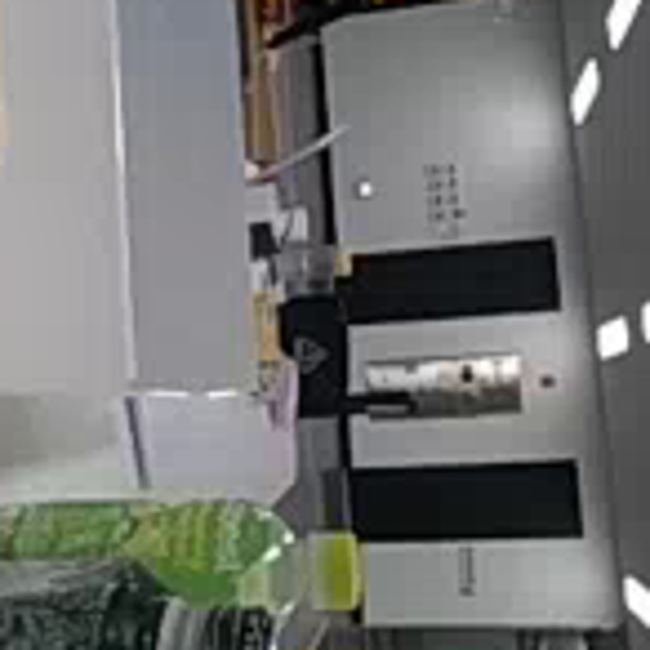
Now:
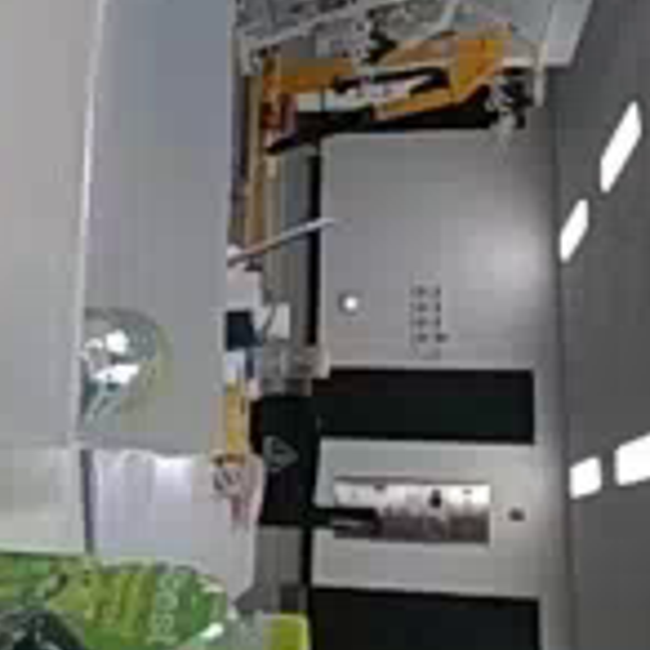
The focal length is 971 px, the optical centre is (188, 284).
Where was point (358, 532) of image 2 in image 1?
[393, 414]
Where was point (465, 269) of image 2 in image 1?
[478, 142]
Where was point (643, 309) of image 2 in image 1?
out of view
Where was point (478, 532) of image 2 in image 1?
[511, 401]
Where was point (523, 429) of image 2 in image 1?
[547, 296]
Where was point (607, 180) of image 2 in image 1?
[616, 37]
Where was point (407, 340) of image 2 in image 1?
[425, 220]
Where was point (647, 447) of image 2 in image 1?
out of view
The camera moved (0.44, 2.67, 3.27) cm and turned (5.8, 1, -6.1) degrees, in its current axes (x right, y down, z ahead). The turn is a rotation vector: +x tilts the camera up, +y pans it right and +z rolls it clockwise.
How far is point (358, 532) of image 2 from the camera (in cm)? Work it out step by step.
In image 1: (393, 414)
Lens distortion: small
Without the rotation = (393, 414) rotated by (-5.8, -1, 6.1) degrees = (359, 536)
Shift in y = 536 - 532 = 4 px, too small to triangulate
Depth ≈ 921.9 cm
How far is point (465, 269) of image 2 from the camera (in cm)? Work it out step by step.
In image 1: (478, 142)
Lens distortion: small
Without the rotation = (478, 142) rotated by (-5.8, -1, 6.1) degrees = (465, 272)
Shift in y = 272 - 269 = 3 px, too small to triangulate
Depth ≈ 922.0 cm
